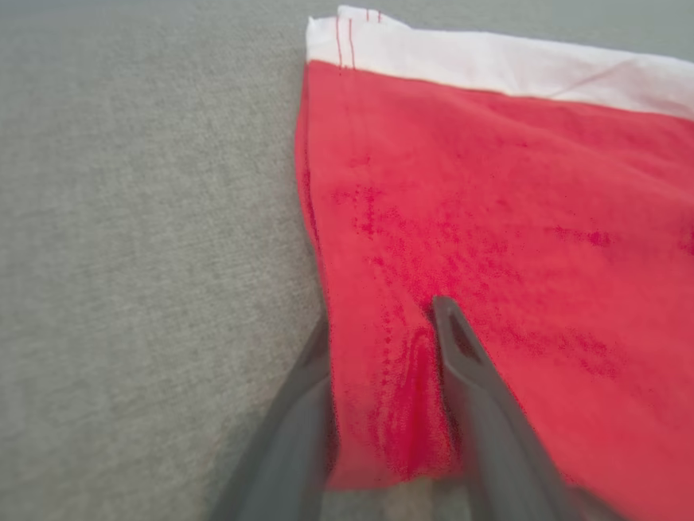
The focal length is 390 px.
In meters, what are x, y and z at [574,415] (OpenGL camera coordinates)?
(0.054, -0.037, -0.085)

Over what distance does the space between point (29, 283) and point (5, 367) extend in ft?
0.065

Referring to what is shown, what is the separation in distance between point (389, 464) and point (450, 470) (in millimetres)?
14

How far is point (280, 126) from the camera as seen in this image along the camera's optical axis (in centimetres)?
13.2

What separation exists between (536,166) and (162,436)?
124 millimetres

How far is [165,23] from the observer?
163 mm

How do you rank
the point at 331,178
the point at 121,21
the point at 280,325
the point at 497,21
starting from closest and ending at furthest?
1. the point at 280,325
2. the point at 331,178
3. the point at 121,21
4. the point at 497,21

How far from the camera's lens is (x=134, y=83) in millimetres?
138

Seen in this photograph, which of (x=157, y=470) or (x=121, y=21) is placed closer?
(x=157, y=470)

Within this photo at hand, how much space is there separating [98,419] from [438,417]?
0.069m

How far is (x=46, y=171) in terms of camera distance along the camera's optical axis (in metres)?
0.113

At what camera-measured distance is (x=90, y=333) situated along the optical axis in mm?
90

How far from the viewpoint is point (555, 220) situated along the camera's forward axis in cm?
11.3

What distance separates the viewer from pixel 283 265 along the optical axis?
0.103m

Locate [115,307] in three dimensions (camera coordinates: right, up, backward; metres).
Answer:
(-0.051, -0.011, -0.093)

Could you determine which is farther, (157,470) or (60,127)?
(60,127)

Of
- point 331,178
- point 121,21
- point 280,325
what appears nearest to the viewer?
point 280,325

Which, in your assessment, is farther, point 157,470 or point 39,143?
point 39,143

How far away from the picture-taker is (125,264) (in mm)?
99

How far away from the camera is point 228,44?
0.516 feet

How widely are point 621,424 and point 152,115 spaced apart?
0.158 metres

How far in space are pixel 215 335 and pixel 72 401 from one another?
0.029 m

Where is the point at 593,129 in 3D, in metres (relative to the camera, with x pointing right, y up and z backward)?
(0.092, 0.050, -0.137)
